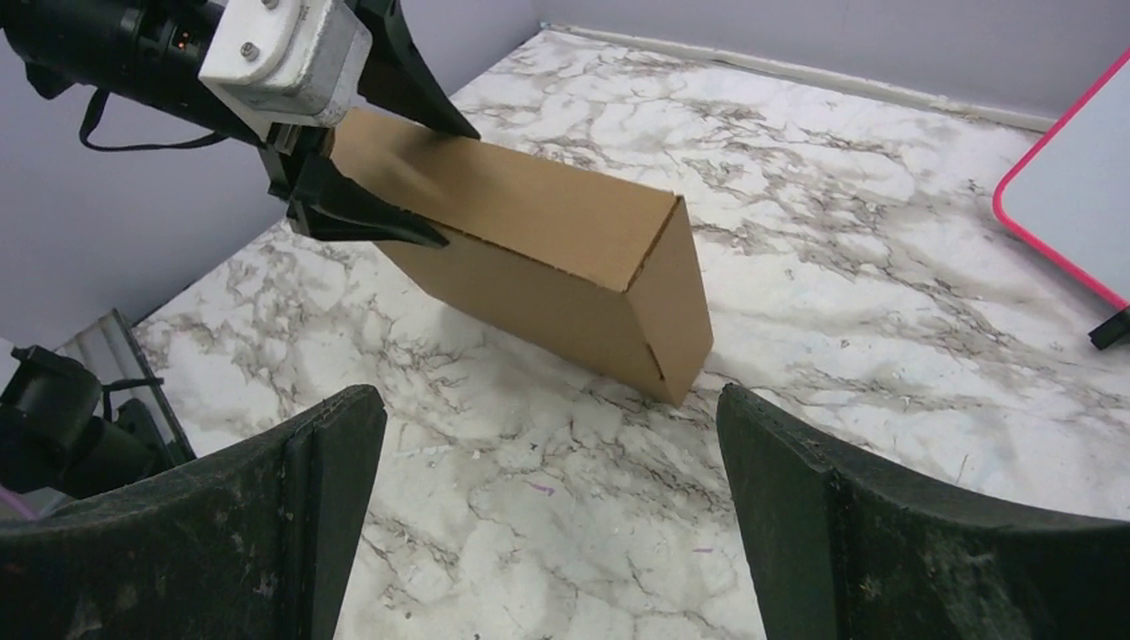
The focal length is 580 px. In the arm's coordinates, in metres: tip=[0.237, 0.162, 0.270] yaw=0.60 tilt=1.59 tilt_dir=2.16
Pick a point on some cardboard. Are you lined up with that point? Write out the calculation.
Cardboard: pixel (566, 266)
Where the gripper would land if lowered straight down: (667, 636)
Error right in the picture ≈ -0.013 m
Error up in the picture ≈ 0.128 m
Picture right, in the arm's axes = (cos(yaw), sin(yaw)) = (cos(0.60), sin(0.60)) = (0.825, 0.565)
Picture up, in the arm's axes = (-sin(yaw), cos(yaw)) = (-0.565, 0.825)
Move = error right * picture right + error up * picture up = -0.013 * (0.825, 0.565) + 0.128 * (-0.565, 0.825) = (-0.083, 0.098) m
Target = tip + move = (0.237, 0.162) + (-0.083, 0.098) = (0.154, 0.260) m
Distance to move = sqrt((-0.083)^2 + 0.098^2) = 0.128 m
Lined up (within 0.02 m)? 0.128 >= 0.02, so no
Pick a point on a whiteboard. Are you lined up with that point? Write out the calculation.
Whiteboard: pixel (1061, 203)
Where the gripper would land if lowered straight down: (667, 636)
Error right in the picture ≈ 0.310 m
Error up in the picture ≈ 0.241 m
Picture right, in the arm's axes = (cos(yaw), sin(yaw)) = (cos(0.60), sin(0.60)) = (0.825, 0.565)
Picture up, in the arm's axes = (-sin(yaw), cos(yaw)) = (-0.565, 0.825)
Move = error right * picture right + error up * picture up = 0.310 * (0.825, 0.565) + 0.241 * (-0.565, 0.825) = (0.120, 0.374) m
Target = tip + move = (0.237, 0.162) + (0.120, 0.374) = (0.357, 0.536) m
Distance to move = sqrt(0.120^2 + 0.374^2) = 0.393 m
Lined up (within 0.02 m)? 0.393 >= 0.02, so no
